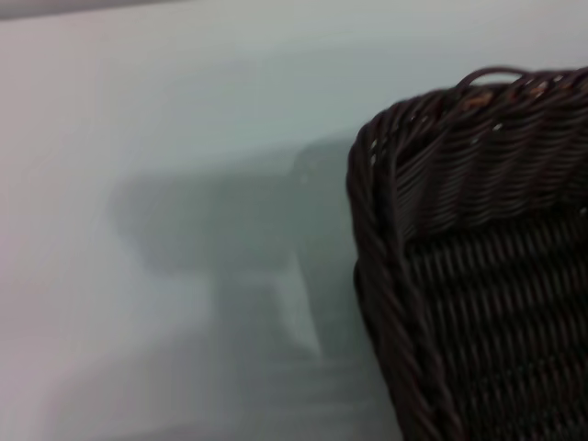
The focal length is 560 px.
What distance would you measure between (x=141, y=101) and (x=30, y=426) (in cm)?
17.7

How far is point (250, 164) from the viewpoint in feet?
1.019

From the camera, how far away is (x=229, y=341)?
277 millimetres

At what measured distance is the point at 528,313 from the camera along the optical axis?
29.3 centimetres

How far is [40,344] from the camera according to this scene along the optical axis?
0.268m

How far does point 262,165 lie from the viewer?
1.022 feet

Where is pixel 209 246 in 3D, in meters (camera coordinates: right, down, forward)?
(-0.041, 0.012, 0.293)

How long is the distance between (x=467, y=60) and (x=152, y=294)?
0.238 metres

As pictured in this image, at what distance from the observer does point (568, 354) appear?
287 millimetres

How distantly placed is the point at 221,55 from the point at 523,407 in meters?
0.252

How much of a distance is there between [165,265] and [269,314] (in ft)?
0.193

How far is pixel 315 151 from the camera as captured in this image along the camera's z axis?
31.9 centimetres

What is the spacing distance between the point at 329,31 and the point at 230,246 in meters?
0.154

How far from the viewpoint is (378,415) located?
0.890 feet

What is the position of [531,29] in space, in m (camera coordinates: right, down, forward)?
(0.159, -0.126, 0.368)

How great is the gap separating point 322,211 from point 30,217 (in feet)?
0.496

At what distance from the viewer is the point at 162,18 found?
0.341 meters

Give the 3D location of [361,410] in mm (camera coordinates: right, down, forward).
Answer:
(35, 90, 271)
